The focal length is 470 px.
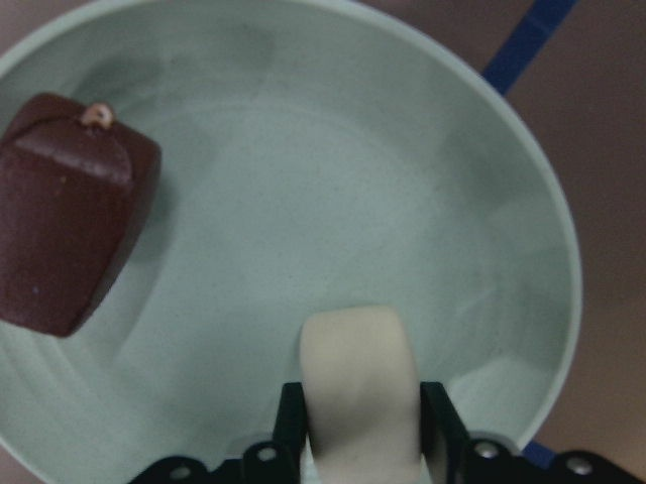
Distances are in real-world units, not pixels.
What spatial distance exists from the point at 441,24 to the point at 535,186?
5.2cm

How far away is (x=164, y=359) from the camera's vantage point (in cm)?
17.4

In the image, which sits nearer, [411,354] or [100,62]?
[100,62]

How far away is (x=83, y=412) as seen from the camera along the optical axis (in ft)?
0.579

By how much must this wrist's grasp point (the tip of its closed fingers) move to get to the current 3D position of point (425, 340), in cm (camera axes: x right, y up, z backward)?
(2.3, 2.3, -0.7)

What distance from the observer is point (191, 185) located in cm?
14.7

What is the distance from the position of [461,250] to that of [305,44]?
0.079 meters

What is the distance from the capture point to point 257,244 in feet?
0.508

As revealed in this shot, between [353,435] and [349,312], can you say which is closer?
[353,435]

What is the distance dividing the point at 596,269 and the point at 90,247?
0.156m

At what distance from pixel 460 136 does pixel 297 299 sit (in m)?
0.077

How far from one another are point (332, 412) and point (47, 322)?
81 mm

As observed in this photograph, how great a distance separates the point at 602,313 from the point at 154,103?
165 millimetres

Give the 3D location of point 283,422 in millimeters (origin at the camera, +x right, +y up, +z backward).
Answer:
(-12, -51, -130)

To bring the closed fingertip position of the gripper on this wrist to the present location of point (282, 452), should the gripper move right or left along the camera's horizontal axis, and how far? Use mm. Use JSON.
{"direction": "left", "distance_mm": 23}

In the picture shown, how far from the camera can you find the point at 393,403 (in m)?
0.136

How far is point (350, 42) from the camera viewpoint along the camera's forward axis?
0.115 meters

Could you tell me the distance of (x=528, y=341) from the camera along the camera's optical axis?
0.496 feet

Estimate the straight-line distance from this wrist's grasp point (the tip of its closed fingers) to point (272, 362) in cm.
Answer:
3.7

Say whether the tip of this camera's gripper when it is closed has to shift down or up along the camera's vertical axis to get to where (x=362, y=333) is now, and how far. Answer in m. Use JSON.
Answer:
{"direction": "up", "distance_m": 0.029}

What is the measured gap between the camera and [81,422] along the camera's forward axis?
0.176 meters

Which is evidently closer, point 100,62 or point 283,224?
point 100,62

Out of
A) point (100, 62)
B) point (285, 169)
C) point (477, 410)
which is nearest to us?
point (100, 62)

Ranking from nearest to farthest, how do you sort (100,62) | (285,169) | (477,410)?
(100,62)
(285,169)
(477,410)

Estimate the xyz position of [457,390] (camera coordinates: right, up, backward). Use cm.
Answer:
(4.7, -5.4, -16.9)

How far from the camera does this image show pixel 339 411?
0.447 ft

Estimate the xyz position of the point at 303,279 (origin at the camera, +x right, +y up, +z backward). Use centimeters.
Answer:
(-0.8, -1.3, -16.0)
